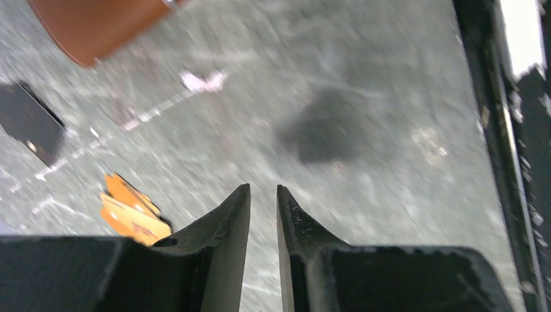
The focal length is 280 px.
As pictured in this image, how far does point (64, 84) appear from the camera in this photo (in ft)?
0.711

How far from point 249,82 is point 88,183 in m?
0.237

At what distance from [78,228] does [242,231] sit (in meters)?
0.349

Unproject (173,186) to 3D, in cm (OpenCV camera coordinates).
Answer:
(-8.1, 2.3, 22.6)

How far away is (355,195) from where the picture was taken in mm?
158

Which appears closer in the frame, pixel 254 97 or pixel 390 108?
pixel 390 108

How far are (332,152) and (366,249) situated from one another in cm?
11.9

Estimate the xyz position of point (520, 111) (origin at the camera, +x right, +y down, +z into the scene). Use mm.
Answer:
(94, -18, 106)

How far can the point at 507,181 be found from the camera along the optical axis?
0.121 metres

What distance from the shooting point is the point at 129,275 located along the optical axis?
0.116 ft

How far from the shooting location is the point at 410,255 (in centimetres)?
3.3

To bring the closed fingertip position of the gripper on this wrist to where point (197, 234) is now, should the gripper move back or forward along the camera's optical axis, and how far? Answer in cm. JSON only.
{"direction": "back", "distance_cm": 6.8}

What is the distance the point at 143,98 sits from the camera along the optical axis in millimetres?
188

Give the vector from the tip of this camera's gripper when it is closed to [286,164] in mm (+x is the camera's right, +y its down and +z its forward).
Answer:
(13, -13, 17)

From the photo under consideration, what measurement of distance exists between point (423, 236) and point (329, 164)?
2.56 inches

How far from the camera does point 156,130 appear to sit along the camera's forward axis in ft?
0.654

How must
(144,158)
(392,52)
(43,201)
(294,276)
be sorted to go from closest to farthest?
(294,276), (392,52), (144,158), (43,201)

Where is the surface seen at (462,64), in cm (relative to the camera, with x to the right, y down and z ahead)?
(7.2, -3.6, 10.6)

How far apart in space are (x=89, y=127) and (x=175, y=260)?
0.787ft

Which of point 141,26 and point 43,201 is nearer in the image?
point 141,26

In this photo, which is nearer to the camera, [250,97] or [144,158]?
[250,97]

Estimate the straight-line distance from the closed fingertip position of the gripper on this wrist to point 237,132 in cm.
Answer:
4.2

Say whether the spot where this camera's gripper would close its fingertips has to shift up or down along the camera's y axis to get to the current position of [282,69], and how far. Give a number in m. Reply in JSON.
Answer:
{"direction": "up", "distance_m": 0.061}

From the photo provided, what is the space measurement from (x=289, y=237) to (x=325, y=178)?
84 mm

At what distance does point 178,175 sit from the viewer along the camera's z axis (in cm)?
21.5

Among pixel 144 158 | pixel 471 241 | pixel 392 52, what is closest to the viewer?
pixel 392 52

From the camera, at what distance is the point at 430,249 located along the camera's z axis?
0.110ft
